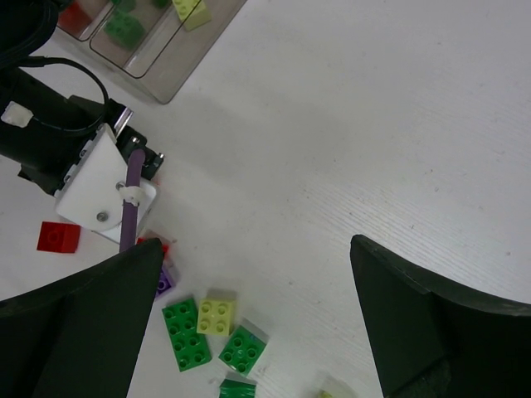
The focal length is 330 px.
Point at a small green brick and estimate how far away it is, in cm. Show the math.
Location: (188, 344)
Edge pixels: (177, 303), (196, 366)
Size in the image = √((196 - 177)² + (366 - 303)²) = 66 px
Real size ≈ 6.2 cm
Distance from the camera = focal length · real size / size in the image = 330 · 6.2 / 66 = 31.0 cm
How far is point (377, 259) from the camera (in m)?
0.11
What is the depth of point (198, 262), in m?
0.34
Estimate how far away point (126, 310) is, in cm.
11.2
